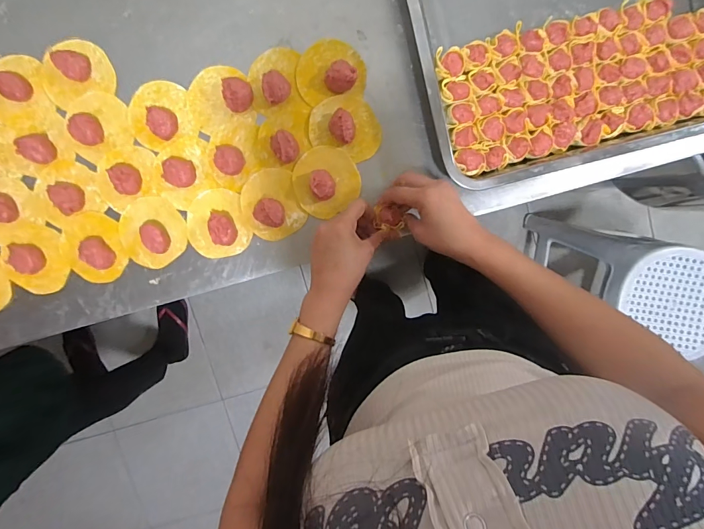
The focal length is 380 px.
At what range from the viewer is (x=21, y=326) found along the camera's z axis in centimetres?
49.7

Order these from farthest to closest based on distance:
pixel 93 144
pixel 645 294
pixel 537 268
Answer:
1. pixel 645 294
2. pixel 93 144
3. pixel 537 268

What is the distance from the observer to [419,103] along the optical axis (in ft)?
1.533

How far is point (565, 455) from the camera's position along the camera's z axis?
7.09 inches

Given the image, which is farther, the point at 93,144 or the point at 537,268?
the point at 93,144

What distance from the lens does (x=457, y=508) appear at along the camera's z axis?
17.6 cm

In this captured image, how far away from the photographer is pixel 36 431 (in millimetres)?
720

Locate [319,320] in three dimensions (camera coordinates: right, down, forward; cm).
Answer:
(-3.5, 6.0, 41.4)

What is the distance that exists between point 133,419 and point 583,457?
1.503 m

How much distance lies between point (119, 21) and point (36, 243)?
28.7 cm

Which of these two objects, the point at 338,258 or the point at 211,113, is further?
the point at 211,113

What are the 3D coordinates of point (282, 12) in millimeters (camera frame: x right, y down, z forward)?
(-83, -302, 454)

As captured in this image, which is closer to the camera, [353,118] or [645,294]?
[353,118]

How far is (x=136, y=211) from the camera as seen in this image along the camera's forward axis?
1.576 ft

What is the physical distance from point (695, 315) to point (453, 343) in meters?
0.808

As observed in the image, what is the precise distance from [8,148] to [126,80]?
0.543ft

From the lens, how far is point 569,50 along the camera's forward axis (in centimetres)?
42.5

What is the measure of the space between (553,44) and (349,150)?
0.263 m

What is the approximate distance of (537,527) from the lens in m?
0.164

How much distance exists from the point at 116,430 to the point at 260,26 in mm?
1389

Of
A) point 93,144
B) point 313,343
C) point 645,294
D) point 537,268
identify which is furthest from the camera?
point 645,294

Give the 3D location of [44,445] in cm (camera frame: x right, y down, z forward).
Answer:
(-58.3, 34.1, 74.7)

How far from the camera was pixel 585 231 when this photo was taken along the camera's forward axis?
98.4 cm
